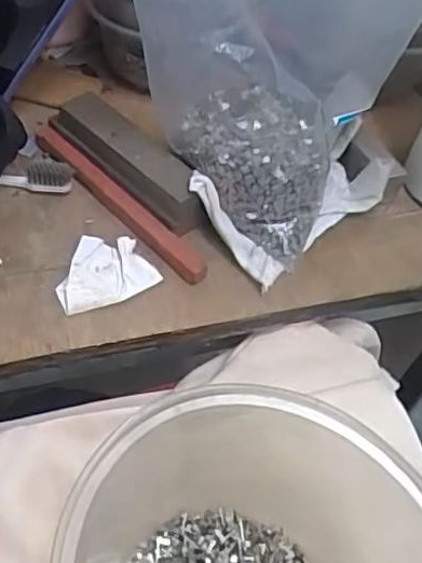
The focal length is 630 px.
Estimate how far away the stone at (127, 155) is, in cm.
37.9
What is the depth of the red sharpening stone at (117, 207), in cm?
37.3
